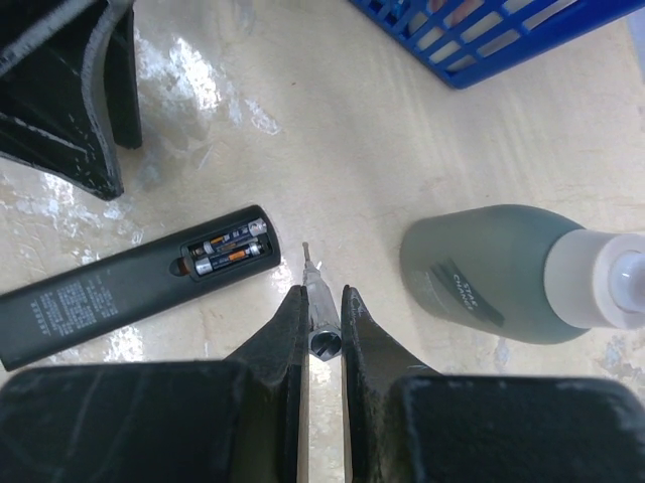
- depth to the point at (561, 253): 0.18m
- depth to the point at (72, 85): 0.16m
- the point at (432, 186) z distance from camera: 0.32m
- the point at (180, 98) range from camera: 0.28m
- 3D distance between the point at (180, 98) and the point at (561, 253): 0.26m
